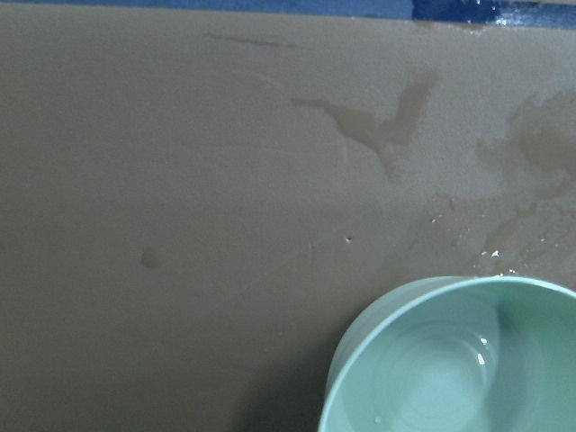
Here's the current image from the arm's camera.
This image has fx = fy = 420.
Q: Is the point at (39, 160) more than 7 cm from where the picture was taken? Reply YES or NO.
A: YES
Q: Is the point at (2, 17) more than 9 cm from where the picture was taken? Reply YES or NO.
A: YES
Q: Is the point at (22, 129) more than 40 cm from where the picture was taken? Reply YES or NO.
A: NO
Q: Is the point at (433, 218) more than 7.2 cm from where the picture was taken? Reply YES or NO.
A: YES
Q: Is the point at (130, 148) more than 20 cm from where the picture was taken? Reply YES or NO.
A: NO
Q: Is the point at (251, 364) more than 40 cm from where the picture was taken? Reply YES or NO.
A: NO
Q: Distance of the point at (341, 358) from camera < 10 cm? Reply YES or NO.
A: NO
